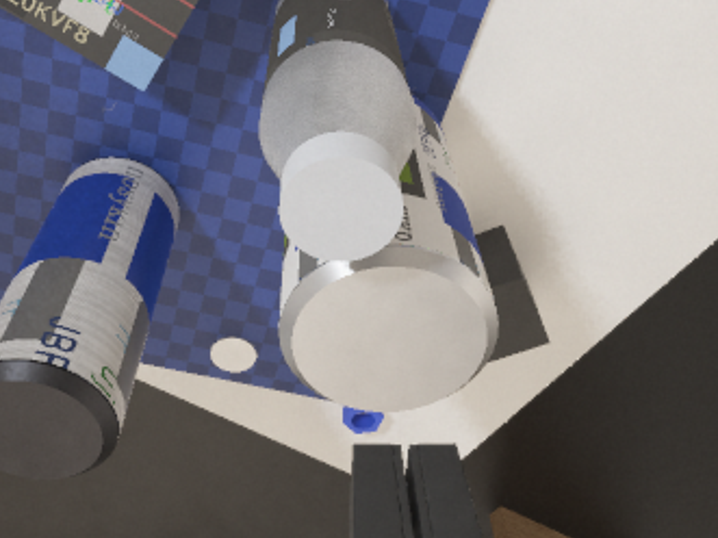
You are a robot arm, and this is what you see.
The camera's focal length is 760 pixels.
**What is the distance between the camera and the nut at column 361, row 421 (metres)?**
0.426m

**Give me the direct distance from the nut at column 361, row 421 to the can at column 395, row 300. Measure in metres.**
0.219m

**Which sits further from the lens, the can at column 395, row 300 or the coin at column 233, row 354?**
the coin

